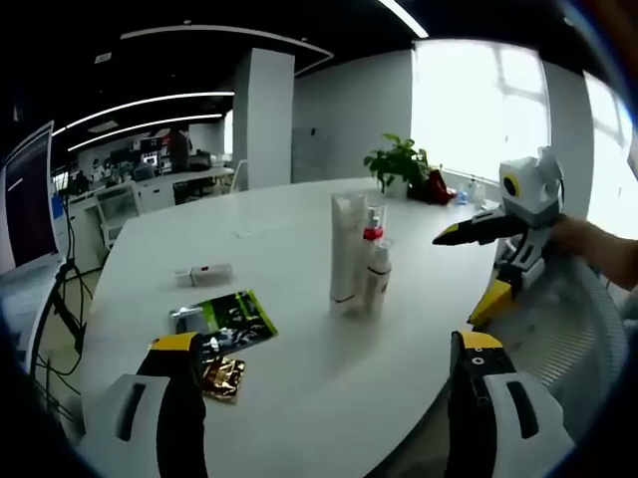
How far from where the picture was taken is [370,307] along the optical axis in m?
0.310

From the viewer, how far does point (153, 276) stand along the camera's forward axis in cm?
35.9

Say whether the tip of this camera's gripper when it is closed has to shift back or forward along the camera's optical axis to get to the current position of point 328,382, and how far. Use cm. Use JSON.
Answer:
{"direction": "forward", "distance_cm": 8.3}

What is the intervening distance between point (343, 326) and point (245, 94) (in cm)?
308.4

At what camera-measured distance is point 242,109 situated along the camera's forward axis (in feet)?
7.760

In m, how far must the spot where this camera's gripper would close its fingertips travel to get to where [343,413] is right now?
0.144

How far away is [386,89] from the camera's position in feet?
7.176

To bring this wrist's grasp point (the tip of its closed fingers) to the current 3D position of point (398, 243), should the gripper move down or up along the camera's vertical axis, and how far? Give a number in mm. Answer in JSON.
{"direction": "up", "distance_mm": 40}

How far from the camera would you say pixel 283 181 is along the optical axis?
3061mm

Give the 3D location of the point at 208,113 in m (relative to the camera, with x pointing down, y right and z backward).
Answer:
(-3.429, -3.117, -4.342)

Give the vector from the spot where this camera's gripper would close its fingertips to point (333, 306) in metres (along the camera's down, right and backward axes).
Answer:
(0.050, 0.017, -0.185)

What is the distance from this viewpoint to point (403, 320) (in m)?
0.303

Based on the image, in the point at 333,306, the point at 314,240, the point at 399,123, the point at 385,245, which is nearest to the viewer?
the point at 385,245

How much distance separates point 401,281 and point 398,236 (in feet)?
0.793

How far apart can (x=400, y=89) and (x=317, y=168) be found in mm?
1856

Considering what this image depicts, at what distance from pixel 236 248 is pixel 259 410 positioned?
40.8cm

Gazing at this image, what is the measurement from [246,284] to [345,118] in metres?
3.071

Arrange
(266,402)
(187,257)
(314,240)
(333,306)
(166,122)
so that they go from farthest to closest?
1. (166,122)
2. (314,240)
3. (187,257)
4. (333,306)
5. (266,402)

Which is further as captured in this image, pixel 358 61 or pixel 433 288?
pixel 358 61

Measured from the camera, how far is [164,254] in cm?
45.2

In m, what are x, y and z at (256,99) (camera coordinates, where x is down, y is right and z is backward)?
(-1.900, -0.910, -2.293)

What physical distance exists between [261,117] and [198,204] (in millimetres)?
2180

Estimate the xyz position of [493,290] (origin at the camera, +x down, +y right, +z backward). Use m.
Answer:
(0.045, 0.152, -0.141)

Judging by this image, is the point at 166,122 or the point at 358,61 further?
the point at 166,122

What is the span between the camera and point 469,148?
1.796 meters

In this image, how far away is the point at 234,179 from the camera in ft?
5.662
